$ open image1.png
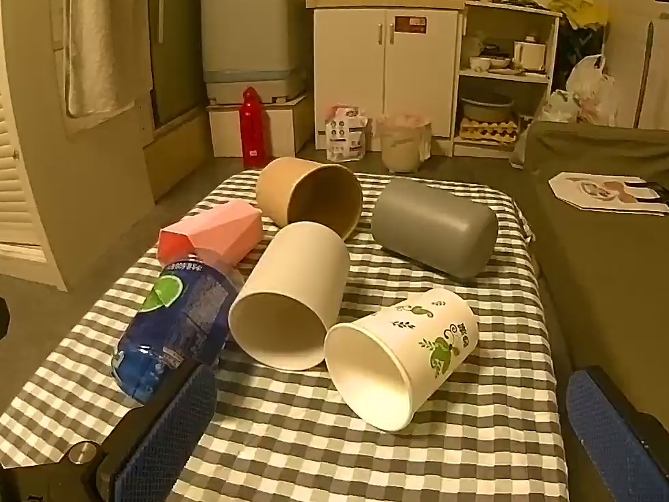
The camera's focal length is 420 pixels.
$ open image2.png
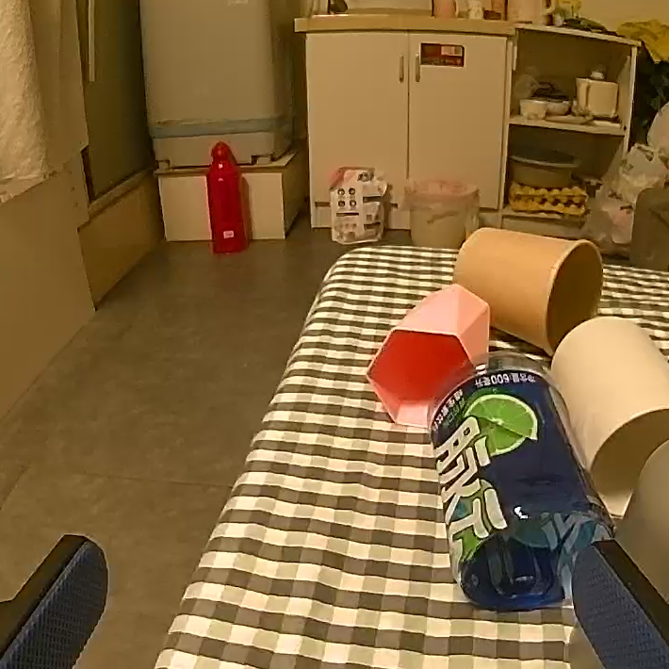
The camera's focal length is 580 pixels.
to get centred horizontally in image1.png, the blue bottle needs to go right.
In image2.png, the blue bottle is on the right.
